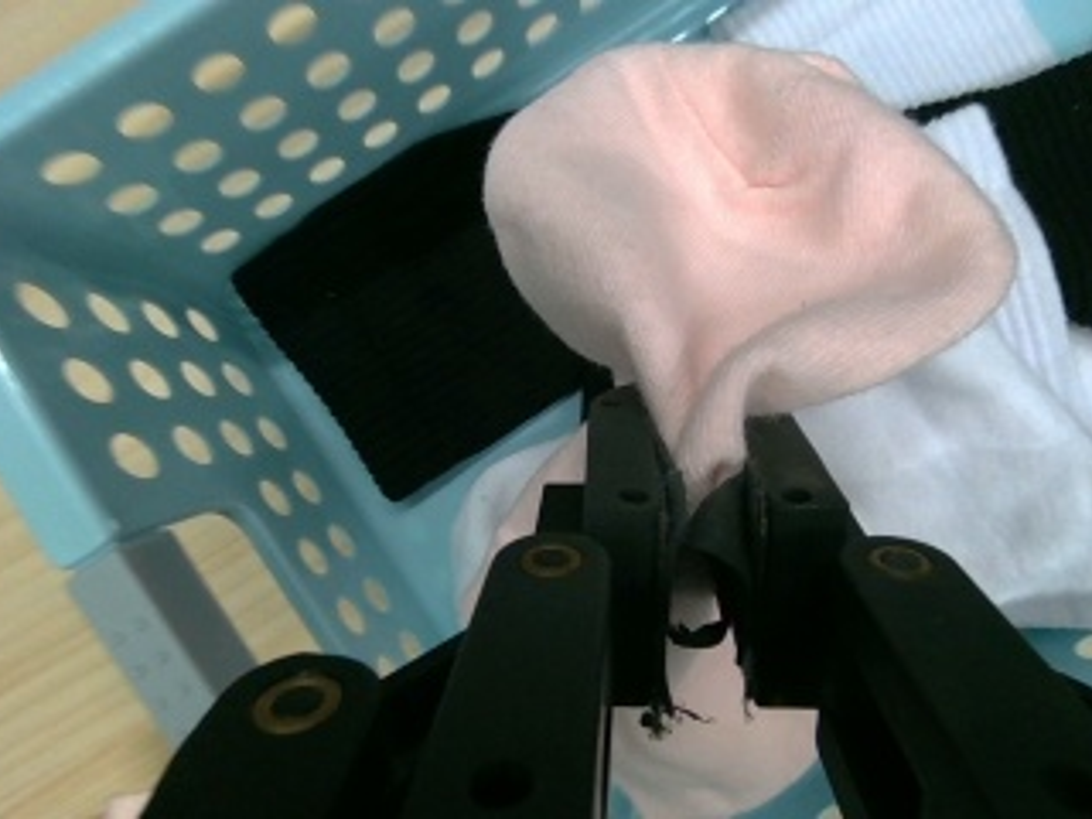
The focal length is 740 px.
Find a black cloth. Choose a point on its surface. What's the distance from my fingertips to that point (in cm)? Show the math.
Where the fingertips would meet: pixel (680, 459), depth ≈ 11.4 cm
Black cloth: pixel (380, 295), depth ≈ 18.6 cm
Forward = object depth - fingertip depth = 18.6 - 11.4 = 7.2 cm
Right of the fingertips ≈ -6.9 cm
Down from the fingertips ≈ -3.6 cm
Total distance = √(forward² + right² + down²) = √(7.2² + (-6.9)² + (-3.6)²) = 10.6 cm
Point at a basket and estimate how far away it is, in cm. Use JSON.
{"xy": [87, 206], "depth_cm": 13.6}
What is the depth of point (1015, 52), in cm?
19.0
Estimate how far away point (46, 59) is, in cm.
19.5
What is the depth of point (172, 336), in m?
0.158
